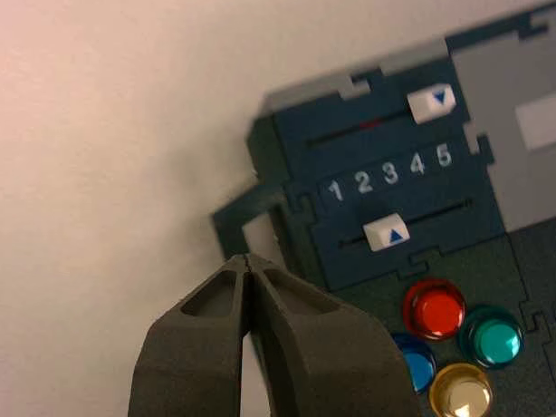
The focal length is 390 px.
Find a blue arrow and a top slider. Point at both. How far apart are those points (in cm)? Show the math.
Blue arrow: at (395, 237), depth ≈ 18.9 cm
Top slider: at (431, 101), depth ≈ 18.7 cm
Gap in the image plane ≈ 6.8 cm
Depth gap = 18.9 − 18.7 = 0.2 cm
Total distance = √(gap in the image plane² + depth gap²) = √(6.8² + 0.2²) = 6.8 cm
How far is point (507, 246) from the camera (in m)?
0.203
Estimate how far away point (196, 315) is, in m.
0.093
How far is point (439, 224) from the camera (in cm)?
20.3
